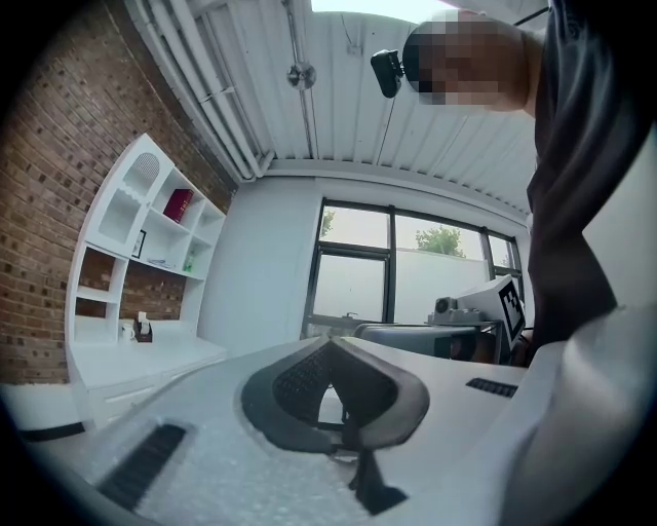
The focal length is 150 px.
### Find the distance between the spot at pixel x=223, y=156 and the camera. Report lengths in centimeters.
approximately 145 centimetres

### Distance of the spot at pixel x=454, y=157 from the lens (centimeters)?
approximately 137 centimetres

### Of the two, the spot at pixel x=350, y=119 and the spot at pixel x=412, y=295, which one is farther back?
the spot at pixel x=412, y=295

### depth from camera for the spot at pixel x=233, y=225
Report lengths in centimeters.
approximately 168 centimetres

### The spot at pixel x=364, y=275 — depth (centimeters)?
approximately 181 centimetres

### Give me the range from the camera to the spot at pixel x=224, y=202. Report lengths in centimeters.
approximately 166 centimetres

